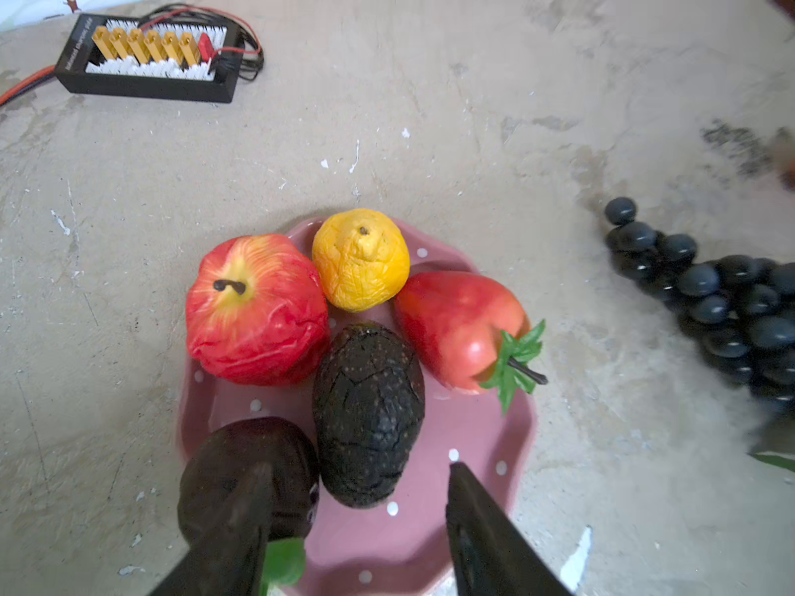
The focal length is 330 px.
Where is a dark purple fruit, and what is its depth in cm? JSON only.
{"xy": [234, 444], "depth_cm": 14.0}
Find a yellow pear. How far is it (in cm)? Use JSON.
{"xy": [362, 260], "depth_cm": 17.1}
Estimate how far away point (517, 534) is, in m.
0.069
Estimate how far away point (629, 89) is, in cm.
29.5
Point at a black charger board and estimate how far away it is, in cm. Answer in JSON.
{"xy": [146, 57], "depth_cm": 27.8}
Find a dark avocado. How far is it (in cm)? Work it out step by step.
Pixel: (366, 412)
Edges: (313, 415), (425, 415)
Apparent size = 425 - 313 = 112 px
True size: about 5.0 cm
Distance = focal length * true size / apparent size = 330 * 5.0 / 112 = 14.7 cm
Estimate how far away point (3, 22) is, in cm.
33.0
